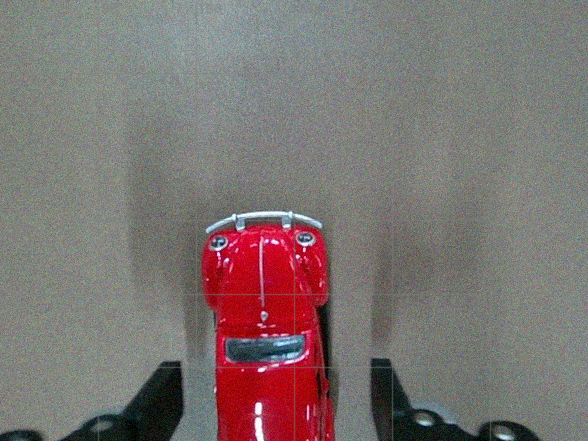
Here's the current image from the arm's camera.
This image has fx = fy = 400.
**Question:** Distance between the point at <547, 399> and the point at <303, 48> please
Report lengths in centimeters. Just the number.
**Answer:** 18

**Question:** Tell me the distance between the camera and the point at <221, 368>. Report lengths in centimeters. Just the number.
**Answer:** 13

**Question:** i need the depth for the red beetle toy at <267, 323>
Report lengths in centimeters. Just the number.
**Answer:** 13

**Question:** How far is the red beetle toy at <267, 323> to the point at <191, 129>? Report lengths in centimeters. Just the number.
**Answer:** 8

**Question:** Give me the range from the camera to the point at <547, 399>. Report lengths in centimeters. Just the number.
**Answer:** 17

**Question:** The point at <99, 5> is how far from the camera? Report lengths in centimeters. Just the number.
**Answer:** 15

